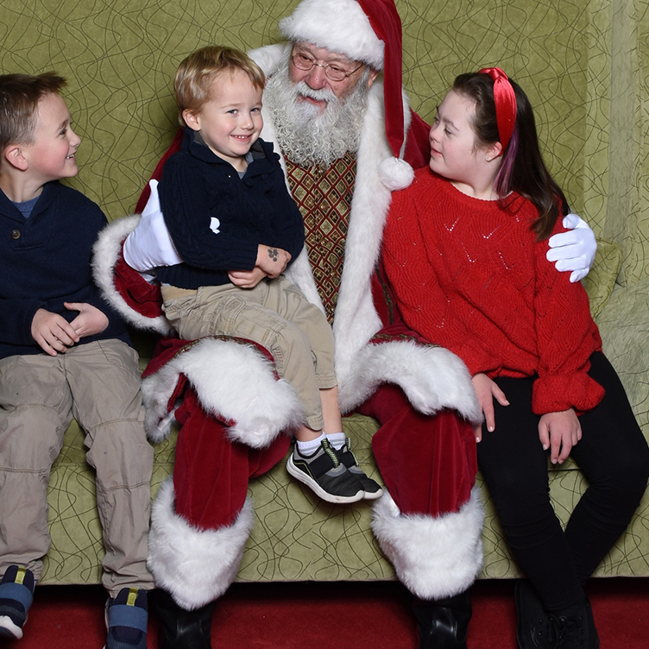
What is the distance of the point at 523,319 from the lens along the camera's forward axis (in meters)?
2.19

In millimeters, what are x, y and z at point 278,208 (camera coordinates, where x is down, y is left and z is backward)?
(-256, 102, -2185)

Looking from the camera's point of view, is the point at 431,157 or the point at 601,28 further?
the point at 601,28

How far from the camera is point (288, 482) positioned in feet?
6.90

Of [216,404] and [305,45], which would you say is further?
[305,45]

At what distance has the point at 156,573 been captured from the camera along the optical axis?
6.48 ft

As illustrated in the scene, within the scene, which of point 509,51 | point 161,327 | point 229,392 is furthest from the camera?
point 509,51

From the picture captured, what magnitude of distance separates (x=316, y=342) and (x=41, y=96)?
82cm

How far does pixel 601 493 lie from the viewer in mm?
2121

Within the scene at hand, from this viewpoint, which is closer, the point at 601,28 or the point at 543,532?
the point at 543,532

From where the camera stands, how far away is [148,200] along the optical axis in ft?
7.13

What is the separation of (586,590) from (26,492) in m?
1.38

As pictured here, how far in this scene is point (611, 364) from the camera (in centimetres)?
234

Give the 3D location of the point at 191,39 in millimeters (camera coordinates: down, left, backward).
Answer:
(-752, 352, -2604)

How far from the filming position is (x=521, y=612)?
2.17m

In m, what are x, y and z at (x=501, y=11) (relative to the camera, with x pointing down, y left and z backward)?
(-0.85, -0.48, -2.70)

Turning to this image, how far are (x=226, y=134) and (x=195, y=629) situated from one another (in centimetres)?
102

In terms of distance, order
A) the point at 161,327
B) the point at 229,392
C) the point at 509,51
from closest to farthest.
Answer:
the point at 229,392
the point at 161,327
the point at 509,51

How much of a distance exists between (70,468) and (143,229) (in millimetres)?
523

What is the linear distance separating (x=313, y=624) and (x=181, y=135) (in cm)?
116

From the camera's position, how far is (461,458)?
199cm

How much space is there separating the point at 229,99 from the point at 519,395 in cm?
88

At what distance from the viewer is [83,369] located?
6.96 ft
